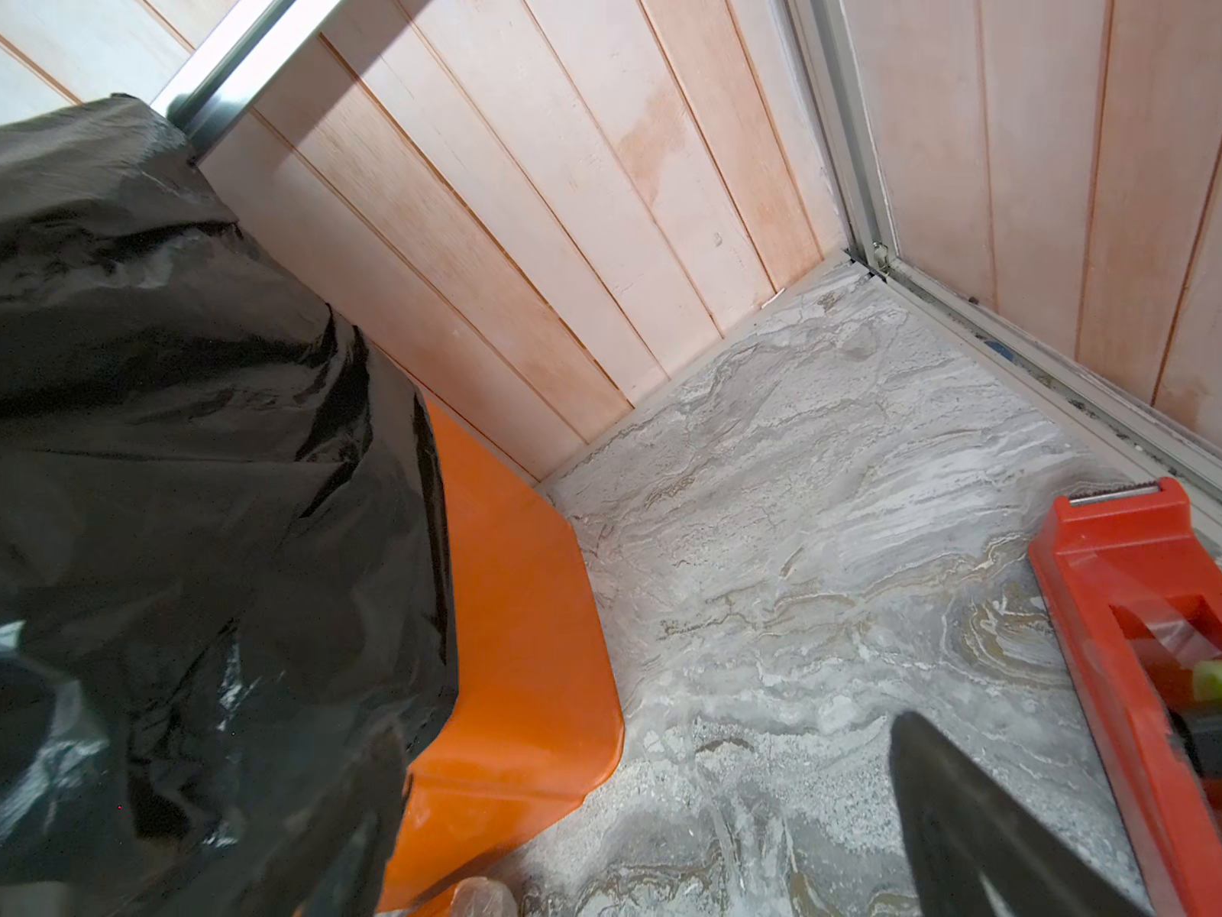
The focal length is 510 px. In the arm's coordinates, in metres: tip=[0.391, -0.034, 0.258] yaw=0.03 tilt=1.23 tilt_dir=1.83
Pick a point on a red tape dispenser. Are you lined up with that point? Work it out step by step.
Red tape dispenser: pixel (1156, 647)
Going straight down, the gripper lands at: (905, 840)
Error right in the picture ≈ 0.121 m
Error up in the picture ≈ 0.049 m
Picture right, in the arm's axes = (cos(yaw), sin(yaw)) = (cos(0.03), sin(0.03)) = (1.000, 0.030)
Picture up, in the arm's axes = (-sin(yaw), cos(yaw)) = (-0.030, 1.000)
Move = error right * picture right + error up * picture up = 0.121 * (1.000, 0.030) + 0.049 * (-0.030, 1.000) = (0.120, 0.053) m
Target = tip + move = (0.391, -0.034) + (0.120, 0.053) = (0.511, 0.019) m
Distance to move = sqrt(0.120^2 + 0.053^2) = 0.131 m
Lined up (within 0.02 m)? 0.131 >= 0.02, so no
